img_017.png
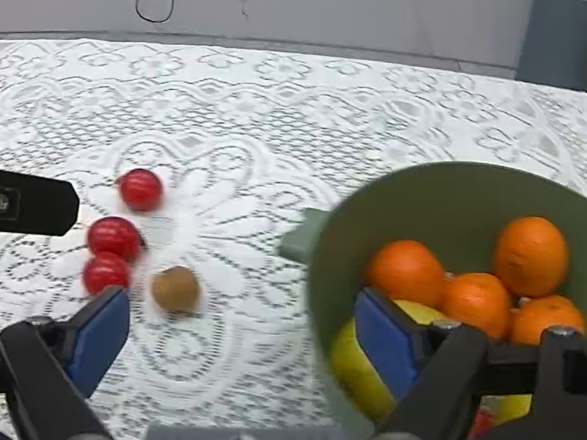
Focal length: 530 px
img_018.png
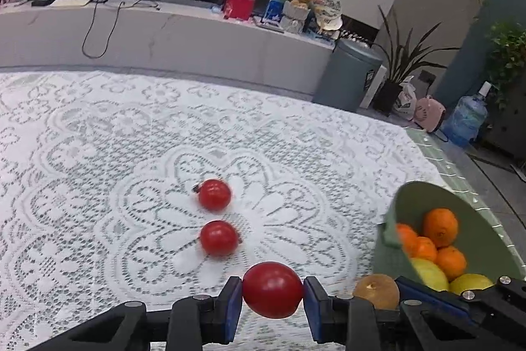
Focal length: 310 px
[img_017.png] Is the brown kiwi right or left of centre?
Left.
